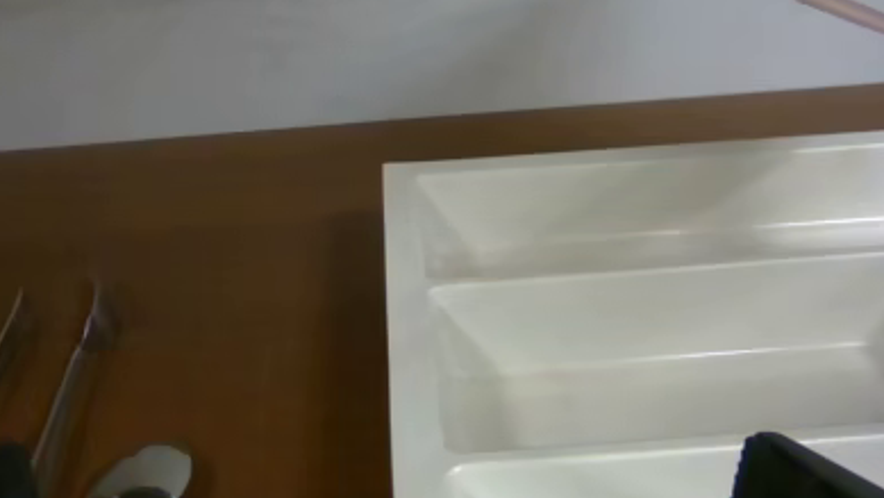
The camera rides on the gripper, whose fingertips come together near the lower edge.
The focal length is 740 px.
1. How far ahead of your fingertips is the spoon at column 139, row 490, counting only the way the gripper faces (inches)? A rough figure will do. Reply in plain English.
Projected onto the approach axis, the distance from the fingertips to the spoon at column 139, row 490 comes to 6 in.
2. wrist view, fingers at the spoon at column 139, row 490, up or down? Reply in plain English.
To be aimed dead at the spoon at column 139, row 490, I should move in my camera view down.
3. Which way is the spoon at column 139, row 490, left or right of the gripper jaws? Reply in plain English.
The lateral correction needed for the spoon at column 139, row 490 is to the left.
